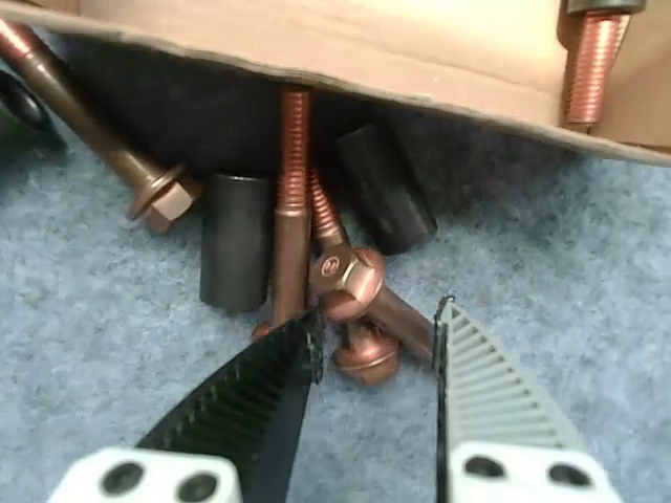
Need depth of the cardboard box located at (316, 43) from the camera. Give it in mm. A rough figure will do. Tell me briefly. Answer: 134 millimeters or so.
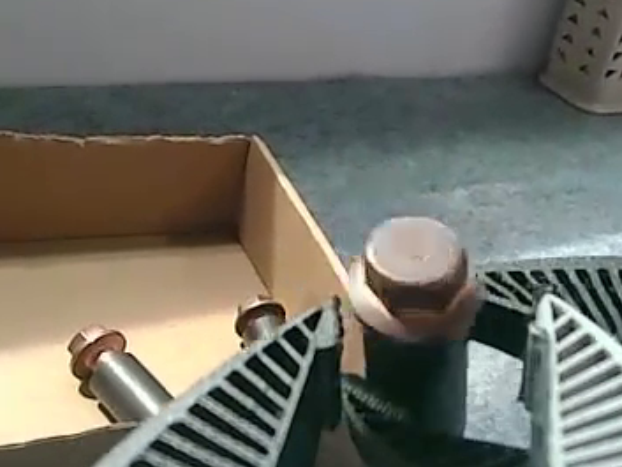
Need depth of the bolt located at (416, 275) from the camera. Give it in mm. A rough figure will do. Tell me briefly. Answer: 118 millimeters or so.
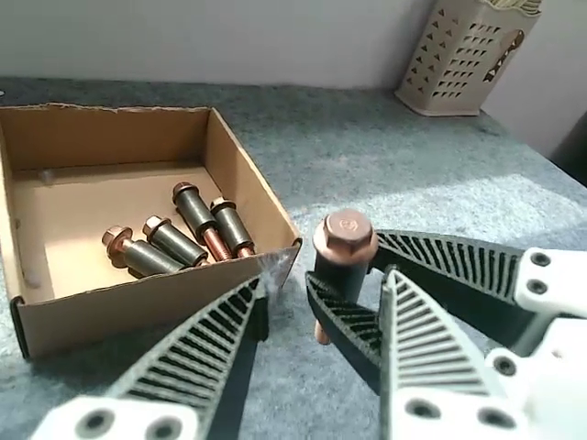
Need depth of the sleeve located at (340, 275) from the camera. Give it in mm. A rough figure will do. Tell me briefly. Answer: 131 millimeters or so.
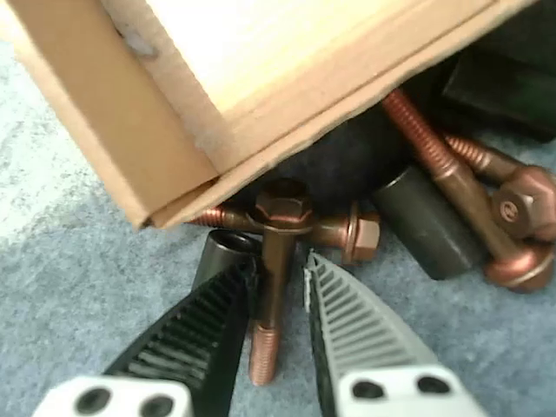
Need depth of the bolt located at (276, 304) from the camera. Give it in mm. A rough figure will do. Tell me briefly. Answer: 128 millimeters or so.
